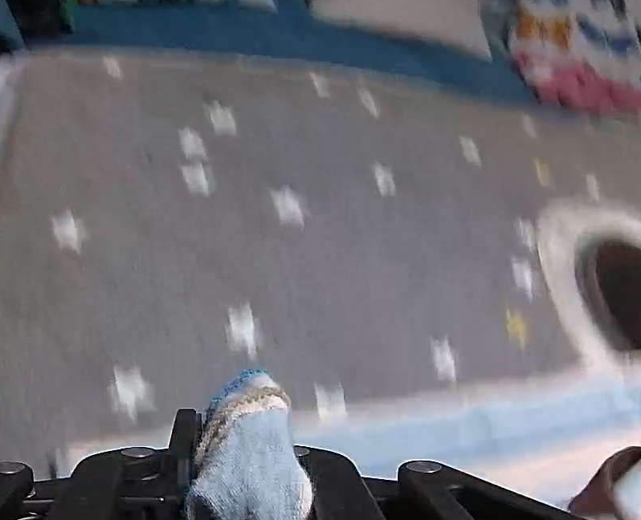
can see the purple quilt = no
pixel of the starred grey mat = (217, 201)
